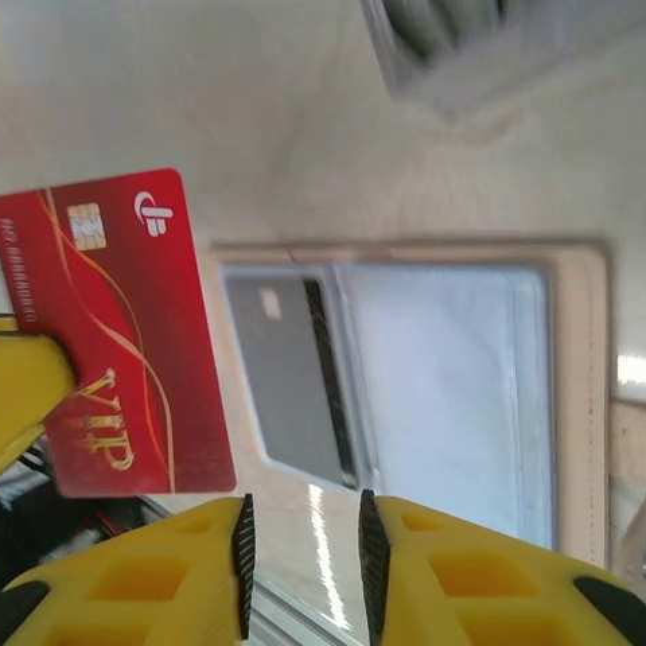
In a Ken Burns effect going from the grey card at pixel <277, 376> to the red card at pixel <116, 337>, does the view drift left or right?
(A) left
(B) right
A
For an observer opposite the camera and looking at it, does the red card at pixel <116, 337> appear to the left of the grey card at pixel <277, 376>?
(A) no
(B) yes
A
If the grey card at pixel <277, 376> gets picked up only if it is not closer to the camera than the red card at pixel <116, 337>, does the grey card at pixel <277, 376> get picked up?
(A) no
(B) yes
B
